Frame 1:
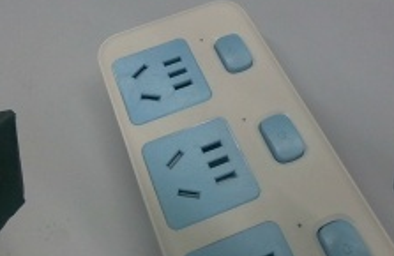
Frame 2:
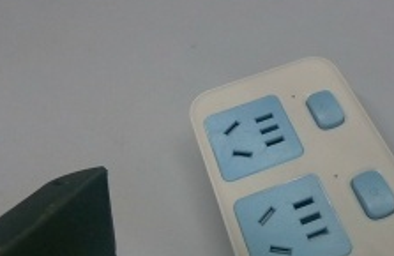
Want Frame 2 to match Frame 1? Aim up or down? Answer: Down
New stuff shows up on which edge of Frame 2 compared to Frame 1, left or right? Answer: Left
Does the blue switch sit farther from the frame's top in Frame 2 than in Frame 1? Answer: Yes
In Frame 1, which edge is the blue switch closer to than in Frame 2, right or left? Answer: Left
